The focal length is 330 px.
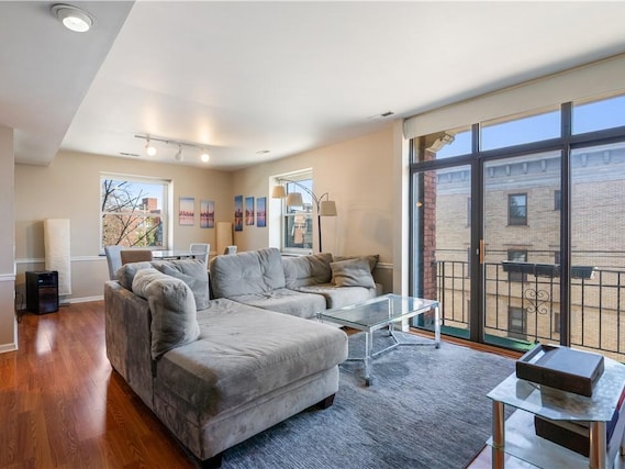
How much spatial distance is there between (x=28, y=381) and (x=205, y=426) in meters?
1.99

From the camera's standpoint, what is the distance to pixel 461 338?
3617mm

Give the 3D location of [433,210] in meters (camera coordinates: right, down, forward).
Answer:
(1.42, -0.29, 3.92)

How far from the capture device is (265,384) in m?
1.70

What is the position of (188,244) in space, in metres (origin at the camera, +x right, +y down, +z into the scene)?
(-2.48, 0.20, 6.58)

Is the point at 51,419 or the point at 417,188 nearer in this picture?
the point at 51,419

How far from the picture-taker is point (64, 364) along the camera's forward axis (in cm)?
289

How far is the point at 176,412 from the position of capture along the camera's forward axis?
174cm

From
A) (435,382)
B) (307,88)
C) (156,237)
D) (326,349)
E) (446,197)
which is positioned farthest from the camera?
(156,237)

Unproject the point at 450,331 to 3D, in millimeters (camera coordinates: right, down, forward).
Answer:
(1568, 1095, 3771)

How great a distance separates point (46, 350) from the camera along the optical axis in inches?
126

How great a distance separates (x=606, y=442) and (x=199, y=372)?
1.78m

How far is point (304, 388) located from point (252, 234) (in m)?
4.85

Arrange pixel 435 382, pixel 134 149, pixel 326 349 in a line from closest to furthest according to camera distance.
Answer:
pixel 326 349 < pixel 435 382 < pixel 134 149

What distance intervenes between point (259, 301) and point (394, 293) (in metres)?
1.70

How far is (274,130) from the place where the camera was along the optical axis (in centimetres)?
426

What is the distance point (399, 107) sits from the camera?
3519 mm

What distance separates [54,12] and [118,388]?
2393 millimetres

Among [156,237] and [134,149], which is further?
[156,237]

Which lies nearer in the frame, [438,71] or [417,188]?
[438,71]

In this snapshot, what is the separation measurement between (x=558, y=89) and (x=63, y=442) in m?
4.33

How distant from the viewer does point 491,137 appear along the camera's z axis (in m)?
3.43

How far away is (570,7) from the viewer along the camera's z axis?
6.50ft
